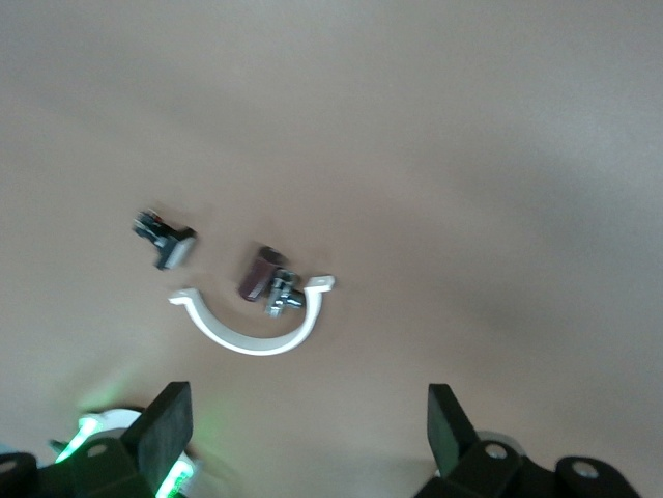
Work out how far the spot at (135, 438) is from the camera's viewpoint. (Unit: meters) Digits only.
0.115
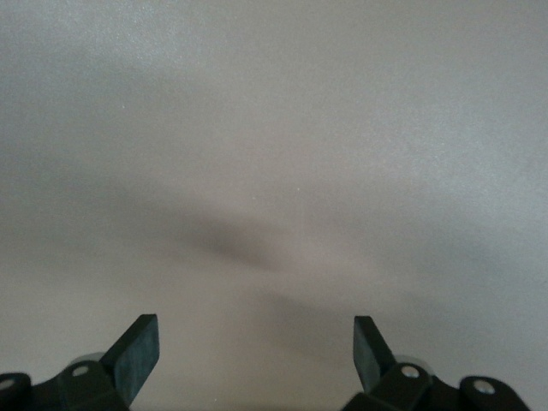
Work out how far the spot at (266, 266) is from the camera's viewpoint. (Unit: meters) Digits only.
0.225
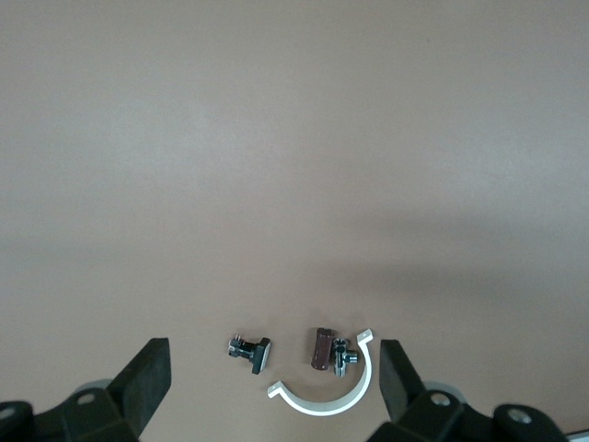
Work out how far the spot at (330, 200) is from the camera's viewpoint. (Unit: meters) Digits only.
0.559
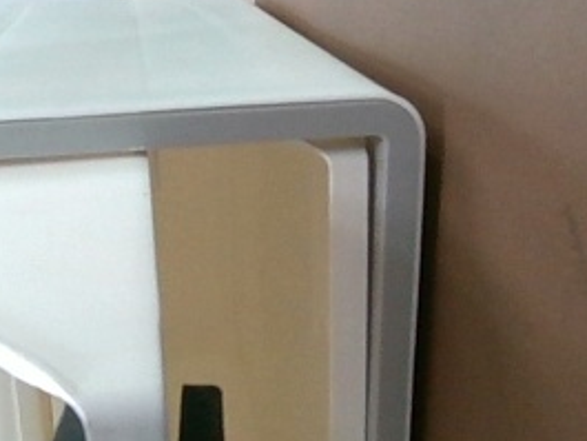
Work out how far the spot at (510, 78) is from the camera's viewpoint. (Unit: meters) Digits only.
0.212
